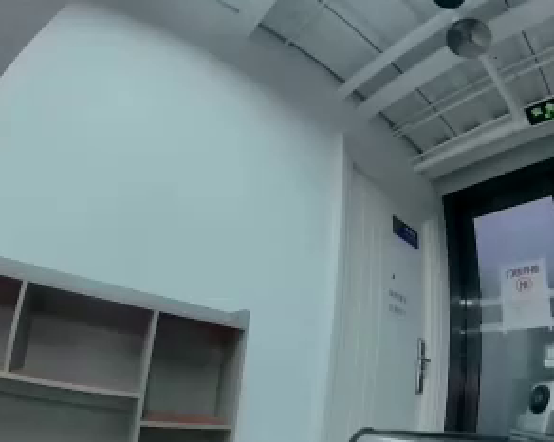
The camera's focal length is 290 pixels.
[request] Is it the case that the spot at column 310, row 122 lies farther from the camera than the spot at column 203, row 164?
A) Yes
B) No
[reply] A
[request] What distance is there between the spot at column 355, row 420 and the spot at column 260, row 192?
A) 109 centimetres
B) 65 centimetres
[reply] A
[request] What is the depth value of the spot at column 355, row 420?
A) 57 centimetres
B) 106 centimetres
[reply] B
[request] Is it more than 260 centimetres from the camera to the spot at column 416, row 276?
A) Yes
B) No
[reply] B
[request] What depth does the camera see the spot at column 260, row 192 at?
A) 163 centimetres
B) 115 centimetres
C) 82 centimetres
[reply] B
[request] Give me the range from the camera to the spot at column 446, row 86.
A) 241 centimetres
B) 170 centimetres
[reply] B
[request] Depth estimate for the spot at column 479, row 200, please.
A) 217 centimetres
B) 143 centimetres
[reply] A
